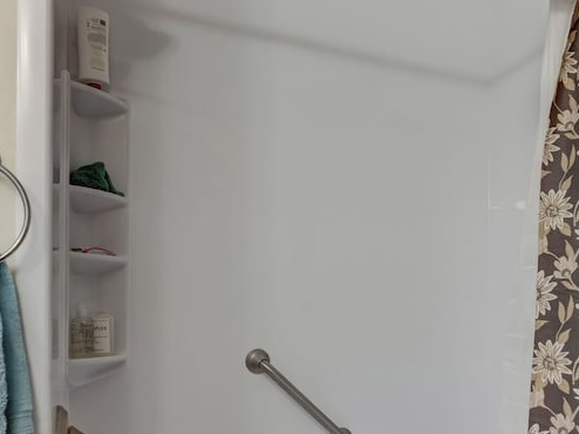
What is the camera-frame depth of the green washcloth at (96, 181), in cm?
157.7
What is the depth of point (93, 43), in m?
1.56
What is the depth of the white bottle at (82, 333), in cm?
160.9
